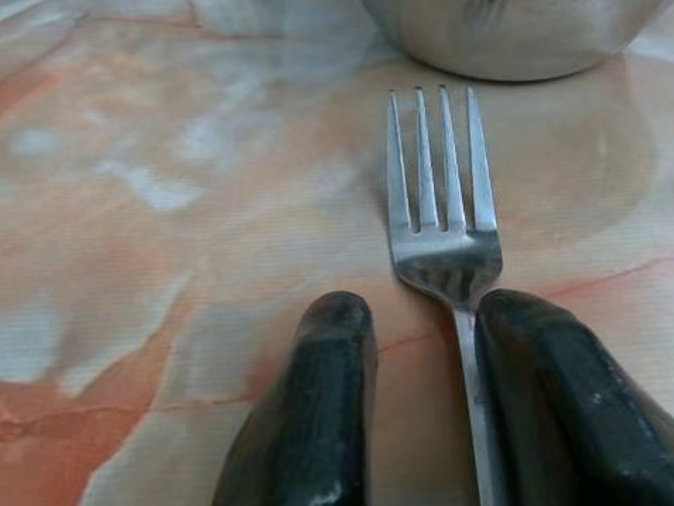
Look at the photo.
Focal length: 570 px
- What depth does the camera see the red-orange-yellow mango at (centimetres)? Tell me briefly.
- There isn't a red-orange-yellow mango in this view.
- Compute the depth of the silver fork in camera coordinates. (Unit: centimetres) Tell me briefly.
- Somewhere near 12.0 centimeters.
